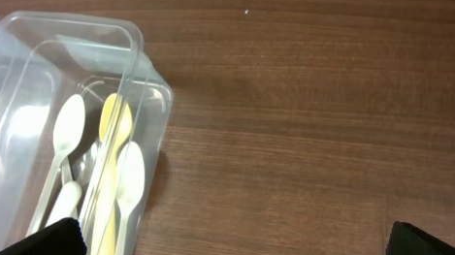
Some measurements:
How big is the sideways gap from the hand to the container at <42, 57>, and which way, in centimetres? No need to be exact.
Left: 18 cm.

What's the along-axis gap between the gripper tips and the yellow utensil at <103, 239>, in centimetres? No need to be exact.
Approx. 14 cm.

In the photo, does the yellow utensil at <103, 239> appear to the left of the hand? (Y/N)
Y.

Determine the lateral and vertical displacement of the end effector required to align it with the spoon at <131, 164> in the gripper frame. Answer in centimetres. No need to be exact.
Left: 9 cm, down: 8 cm.

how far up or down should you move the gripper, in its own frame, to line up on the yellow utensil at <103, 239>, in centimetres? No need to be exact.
Down: 14 cm.

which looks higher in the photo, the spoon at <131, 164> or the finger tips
The spoon at <131, 164>.

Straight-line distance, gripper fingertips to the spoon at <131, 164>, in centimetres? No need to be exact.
Approx. 21 cm.

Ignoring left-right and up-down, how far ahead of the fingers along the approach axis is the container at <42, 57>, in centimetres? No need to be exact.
Approx. 22 cm.

